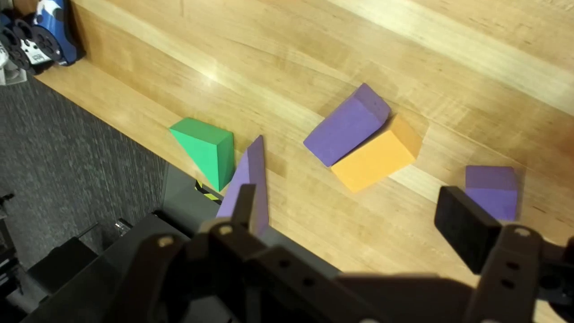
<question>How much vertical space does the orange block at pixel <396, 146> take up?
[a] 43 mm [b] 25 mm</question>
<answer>a</answer>
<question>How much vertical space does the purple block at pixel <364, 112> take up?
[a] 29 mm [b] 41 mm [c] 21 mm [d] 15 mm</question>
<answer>b</answer>
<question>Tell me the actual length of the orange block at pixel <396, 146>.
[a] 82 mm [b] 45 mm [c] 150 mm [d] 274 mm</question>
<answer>a</answer>
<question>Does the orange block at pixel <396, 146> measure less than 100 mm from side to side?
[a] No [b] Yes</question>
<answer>b</answer>
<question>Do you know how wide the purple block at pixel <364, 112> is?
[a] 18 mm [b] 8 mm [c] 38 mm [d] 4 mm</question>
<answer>c</answer>
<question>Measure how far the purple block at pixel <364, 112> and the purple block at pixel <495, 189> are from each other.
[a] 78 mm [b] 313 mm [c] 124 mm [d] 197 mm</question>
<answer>c</answer>
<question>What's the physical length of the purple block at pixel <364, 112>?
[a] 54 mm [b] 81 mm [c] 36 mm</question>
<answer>b</answer>
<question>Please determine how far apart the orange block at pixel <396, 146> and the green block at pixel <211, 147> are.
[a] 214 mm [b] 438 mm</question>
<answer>a</answer>
